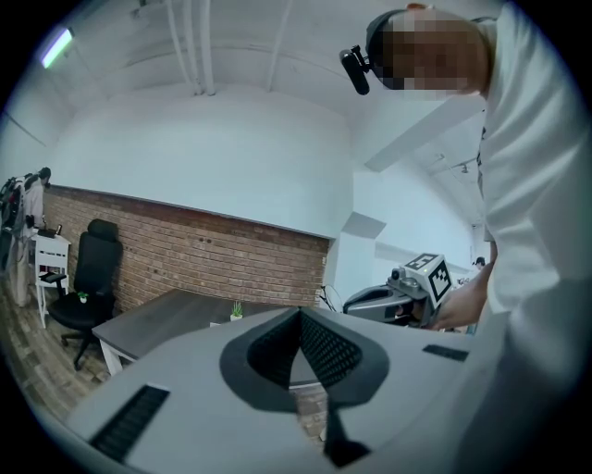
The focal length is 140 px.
<question>Estimate depth: the point at (262, 220). I need it in feet.</question>
<answer>3.5</answer>
<question>What's the camera's distance to the point at (320, 276) (feet)?</question>
<answer>4.3</answer>
<question>how far away is the point at (298, 262) from the camera in this shot
I need it in feet.</question>
<answer>4.1</answer>
<question>Is the point at (308, 251) set back farther from the camera than the point at (413, 275)? True or false?</question>
<answer>true</answer>
<question>Is the gap between the camera and the point at (396, 137) smaller than 6.2 ft? True or false?</question>
<answer>true</answer>
<question>distance camera the point at (288, 257)
I need it in feet.</question>
<answer>4.1</answer>
<question>Can you estimate how far the point at (308, 251) is from the point at (396, 137) (feet)?</question>
<answer>4.0</answer>
